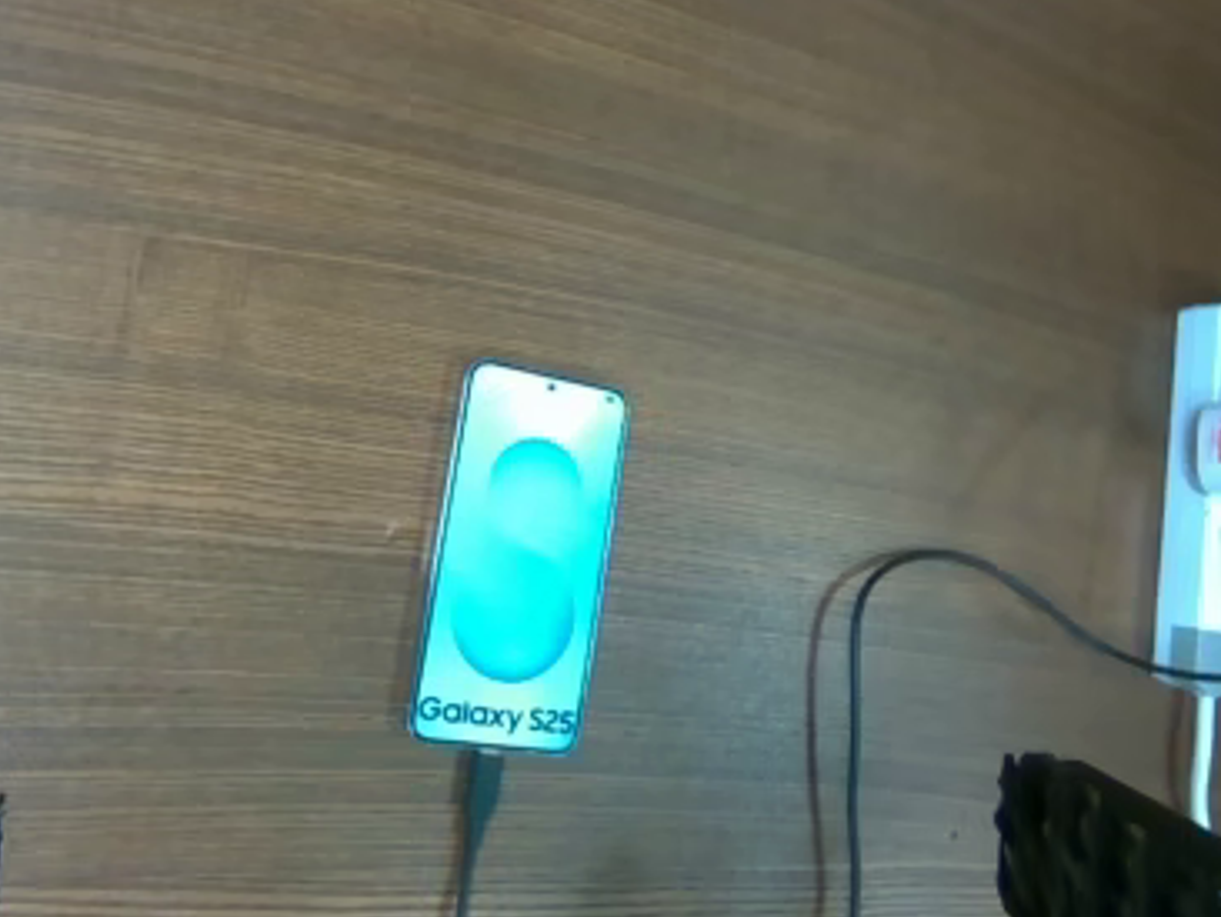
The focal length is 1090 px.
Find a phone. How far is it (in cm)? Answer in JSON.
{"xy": [542, 425], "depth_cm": 42.5}
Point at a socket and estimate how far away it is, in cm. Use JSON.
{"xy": [1209, 585], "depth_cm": 55.3}
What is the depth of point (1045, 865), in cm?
9.3
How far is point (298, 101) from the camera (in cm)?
40.3
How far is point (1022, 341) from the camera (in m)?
0.541
